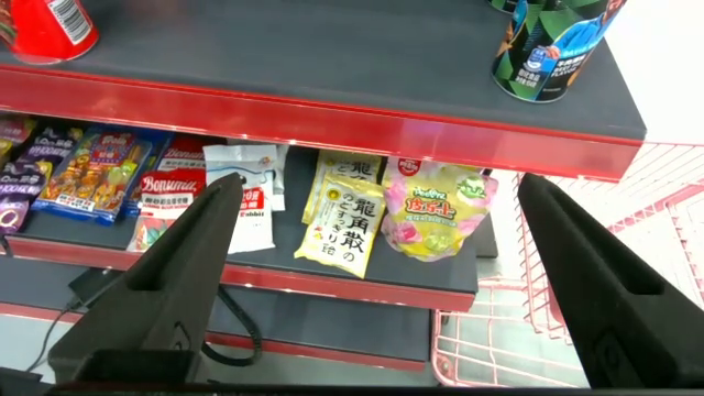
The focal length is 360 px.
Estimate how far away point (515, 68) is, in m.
0.29
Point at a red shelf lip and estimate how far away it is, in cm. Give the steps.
Position in the image: (330, 111)
Endpoints: (316, 145), (321, 104)
Size in pixels = sqrt((321 - 316)**2 + (145 - 104)**2) = 41 px
Real size ~ 3.6 cm
Distance = focal length * real size / size in pixels = 360 * 3.6 / 41 = 31.6 cm
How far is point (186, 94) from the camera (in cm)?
30.0
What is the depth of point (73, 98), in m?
0.31
